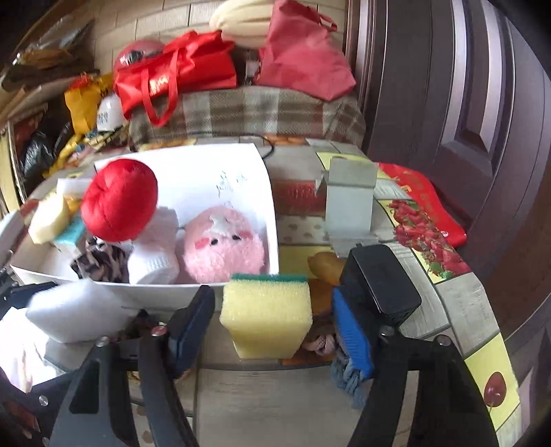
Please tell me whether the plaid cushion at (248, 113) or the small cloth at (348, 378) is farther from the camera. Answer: The plaid cushion
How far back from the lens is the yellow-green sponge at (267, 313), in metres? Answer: 0.092 m
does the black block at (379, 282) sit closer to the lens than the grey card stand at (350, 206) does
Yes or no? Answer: Yes
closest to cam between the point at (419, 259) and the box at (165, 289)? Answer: The box at (165, 289)
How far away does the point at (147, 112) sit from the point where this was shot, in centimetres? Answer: 46.2 cm
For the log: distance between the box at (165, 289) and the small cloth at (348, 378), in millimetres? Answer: 121 mm
